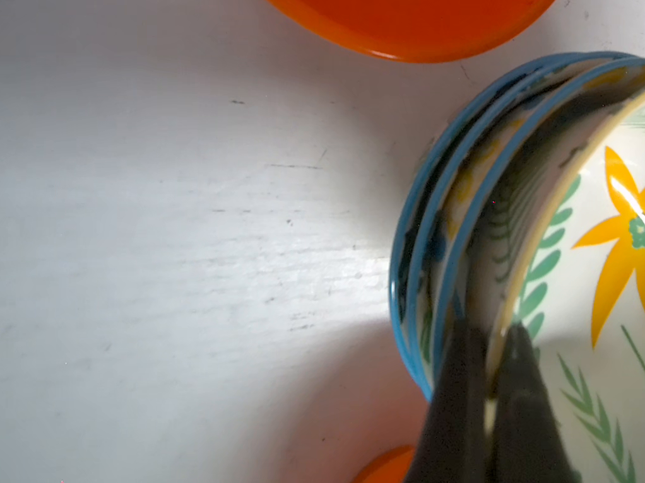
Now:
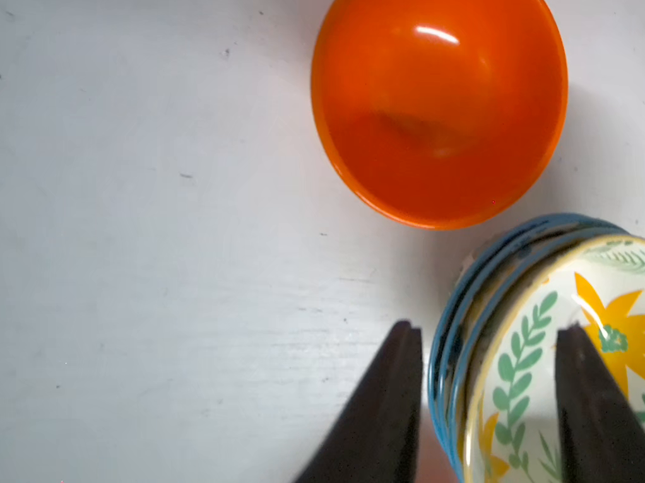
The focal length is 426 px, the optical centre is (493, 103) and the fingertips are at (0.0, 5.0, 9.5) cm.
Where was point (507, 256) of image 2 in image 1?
[509, 108]
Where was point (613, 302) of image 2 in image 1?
out of view
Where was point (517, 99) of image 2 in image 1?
out of view
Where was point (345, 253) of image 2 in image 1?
[277, 129]
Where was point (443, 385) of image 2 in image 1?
[414, 301]
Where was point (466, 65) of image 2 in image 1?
out of view
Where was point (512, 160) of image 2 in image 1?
out of view
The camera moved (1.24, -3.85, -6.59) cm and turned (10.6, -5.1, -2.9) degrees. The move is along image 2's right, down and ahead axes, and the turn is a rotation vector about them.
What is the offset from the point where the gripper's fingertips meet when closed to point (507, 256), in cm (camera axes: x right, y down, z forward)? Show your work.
Match in image 1: (509, 108)
Lens distortion: small, but non-square pixels can throw off triangulation
Depth ~ 17.6 cm
Right of the camera ~ 0.6 cm
Down from the camera ~ 5.9 cm
From the fingertips = (right, down, depth) - fingertips = (0.6, 5.9, 17.6) - (0.0, 5.0, 9.5) = (0.6, 0.9, 8.1) cm
Would the fingertips close on that exact spot? no
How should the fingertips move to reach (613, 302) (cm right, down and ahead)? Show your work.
Match in image 1: out of view, so can't triangulate
Depth ~ 21.6 cm
Right of the camera ~ 6.1 cm
Down from the camera ~ 9.5 cm
From the fingertips = (right, down, depth) - fingertips = (6.1, 9.5, 21.6) - (0.0, 5.0, 9.5) = (6.1, 4.5, 12.1) cm
Would the fingertips close on that exact spot? no
